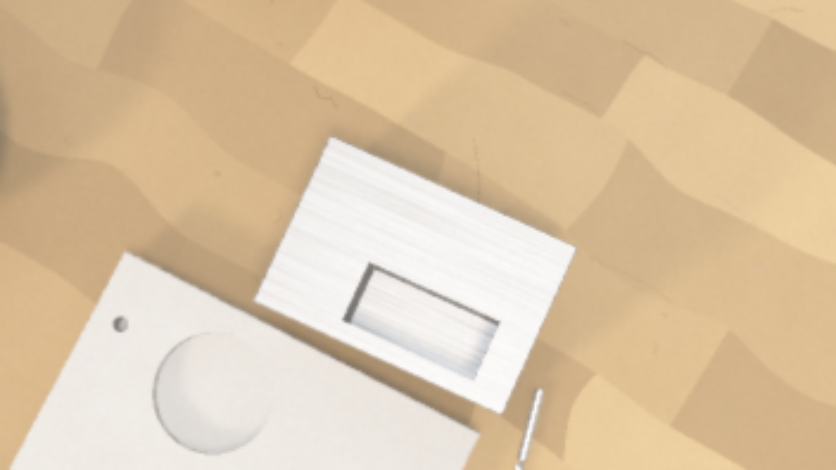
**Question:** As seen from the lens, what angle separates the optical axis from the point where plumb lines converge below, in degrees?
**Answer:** 6°

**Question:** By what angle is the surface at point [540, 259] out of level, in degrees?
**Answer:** 0°

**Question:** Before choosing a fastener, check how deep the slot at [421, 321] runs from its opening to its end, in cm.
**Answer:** 2.8 centimeters

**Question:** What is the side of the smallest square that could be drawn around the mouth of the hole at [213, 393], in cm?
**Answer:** 3.7 centimeters

